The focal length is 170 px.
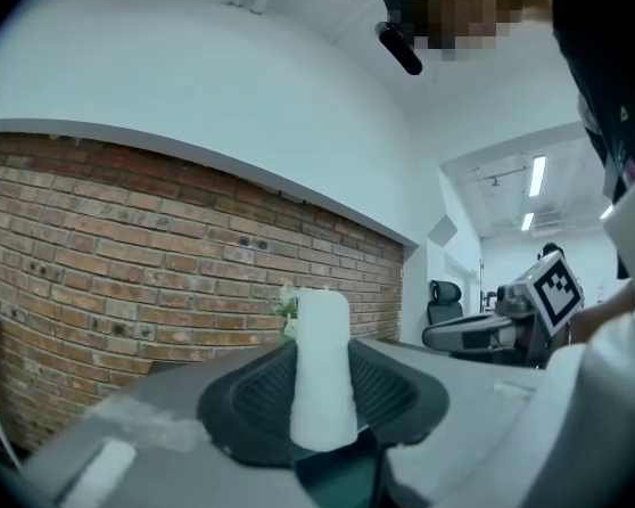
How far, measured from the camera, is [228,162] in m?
0.470

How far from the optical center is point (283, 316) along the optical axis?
41.4 centimetres

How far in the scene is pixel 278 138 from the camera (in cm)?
54.9

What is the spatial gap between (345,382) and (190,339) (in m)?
0.577

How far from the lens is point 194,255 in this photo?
18.84 inches

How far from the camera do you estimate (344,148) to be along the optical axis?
750mm

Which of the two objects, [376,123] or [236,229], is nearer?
[236,229]

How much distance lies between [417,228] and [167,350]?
1.458 m

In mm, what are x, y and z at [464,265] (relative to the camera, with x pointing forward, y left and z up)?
(1773, -1854, -153)

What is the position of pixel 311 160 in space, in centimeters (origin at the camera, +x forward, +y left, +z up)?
(62.6, 2.4, 37.2)

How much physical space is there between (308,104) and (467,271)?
261.1 centimetres

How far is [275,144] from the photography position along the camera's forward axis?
0.542 metres

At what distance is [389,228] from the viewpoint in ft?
2.979

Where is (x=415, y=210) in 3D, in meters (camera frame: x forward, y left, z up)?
(1.132, -0.717, 0.319)

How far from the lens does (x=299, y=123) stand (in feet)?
2.010

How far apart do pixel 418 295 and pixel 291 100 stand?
133.0cm

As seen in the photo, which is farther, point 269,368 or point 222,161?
point 222,161

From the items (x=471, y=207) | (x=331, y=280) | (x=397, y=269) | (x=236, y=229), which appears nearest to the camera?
(x=236, y=229)

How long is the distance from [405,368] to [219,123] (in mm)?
693

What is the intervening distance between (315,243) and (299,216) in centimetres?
13.6

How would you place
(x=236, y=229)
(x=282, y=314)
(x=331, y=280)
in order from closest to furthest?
(x=282, y=314), (x=236, y=229), (x=331, y=280)

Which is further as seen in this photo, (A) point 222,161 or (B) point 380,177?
(B) point 380,177

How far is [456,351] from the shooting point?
0.147 meters
